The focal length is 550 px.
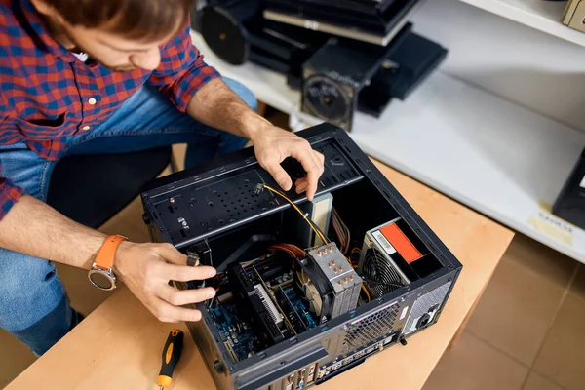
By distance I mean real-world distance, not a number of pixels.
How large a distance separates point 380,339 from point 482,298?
742 millimetres

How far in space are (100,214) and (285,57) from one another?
0.74m

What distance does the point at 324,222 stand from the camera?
1021 millimetres

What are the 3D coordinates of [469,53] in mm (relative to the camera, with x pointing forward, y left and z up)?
(1705, -545, 437)

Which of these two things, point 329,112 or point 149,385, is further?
point 329,112

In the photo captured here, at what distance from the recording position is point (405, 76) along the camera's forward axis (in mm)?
1565

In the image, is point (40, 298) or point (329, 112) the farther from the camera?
point (329, 112)

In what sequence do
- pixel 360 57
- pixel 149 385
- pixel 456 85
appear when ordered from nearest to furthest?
pixel 149 385
pixel 360 57
pixel 456 85

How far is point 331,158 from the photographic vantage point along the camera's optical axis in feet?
3.37

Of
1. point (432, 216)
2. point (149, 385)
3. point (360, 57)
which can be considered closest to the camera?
point (149, 385)

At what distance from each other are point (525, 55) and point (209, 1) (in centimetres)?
92

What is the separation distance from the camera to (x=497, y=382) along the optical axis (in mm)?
1403

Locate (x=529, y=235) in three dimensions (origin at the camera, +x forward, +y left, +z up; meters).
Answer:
(1.44, -0.62, -0.11)

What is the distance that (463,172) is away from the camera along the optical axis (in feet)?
4.98

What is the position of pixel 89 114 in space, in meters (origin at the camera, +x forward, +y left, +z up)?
(1.04, 0.38, 0.15)

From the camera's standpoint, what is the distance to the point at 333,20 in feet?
4.68

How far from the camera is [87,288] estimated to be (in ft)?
4.88

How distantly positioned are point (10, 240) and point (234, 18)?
884 mm

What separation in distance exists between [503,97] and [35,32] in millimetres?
1375

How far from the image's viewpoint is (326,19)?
1.43m

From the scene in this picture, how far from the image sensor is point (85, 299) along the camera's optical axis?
57.8 inches

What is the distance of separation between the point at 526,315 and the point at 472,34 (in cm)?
83

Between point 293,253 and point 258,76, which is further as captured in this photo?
point 258,76
